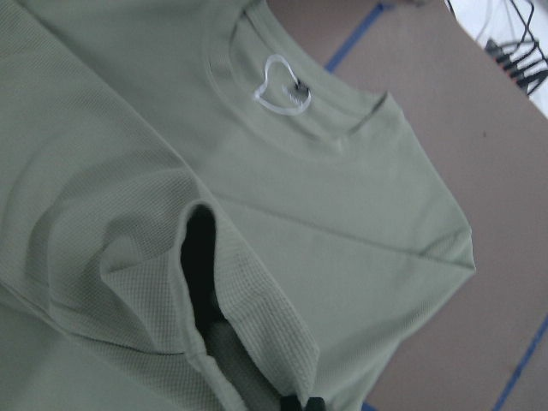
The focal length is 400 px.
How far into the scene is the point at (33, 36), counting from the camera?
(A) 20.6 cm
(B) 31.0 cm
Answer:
B
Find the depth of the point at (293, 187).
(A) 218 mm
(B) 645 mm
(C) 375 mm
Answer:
C
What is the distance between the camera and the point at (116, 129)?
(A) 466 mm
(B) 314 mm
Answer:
B
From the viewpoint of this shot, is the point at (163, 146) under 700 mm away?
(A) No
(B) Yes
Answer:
B
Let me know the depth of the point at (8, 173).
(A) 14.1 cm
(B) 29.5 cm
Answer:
B
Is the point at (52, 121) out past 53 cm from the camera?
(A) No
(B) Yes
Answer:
A
